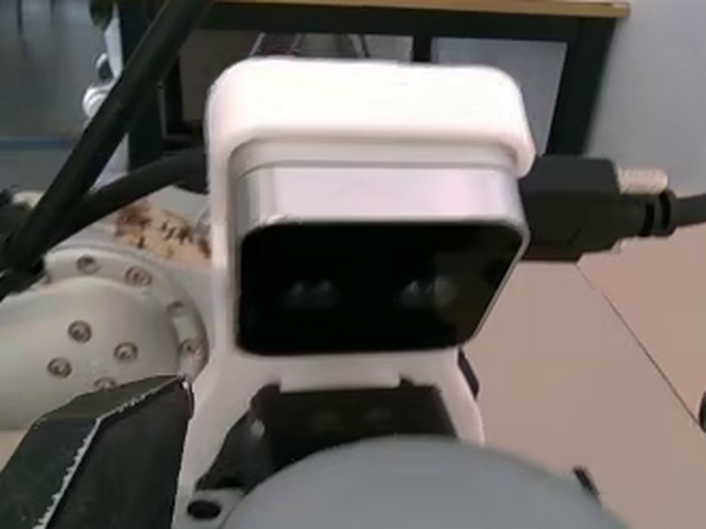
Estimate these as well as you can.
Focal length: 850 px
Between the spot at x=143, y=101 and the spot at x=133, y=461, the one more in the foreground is the spot at x=133, y=461.
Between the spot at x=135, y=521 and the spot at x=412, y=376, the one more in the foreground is the spot at x=135, y=521.
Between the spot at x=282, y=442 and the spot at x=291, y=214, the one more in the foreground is the spot at x=291, y=214.
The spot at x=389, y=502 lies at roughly 10 centimeters from the camera.
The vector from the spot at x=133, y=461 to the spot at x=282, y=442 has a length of 6 centimeters.
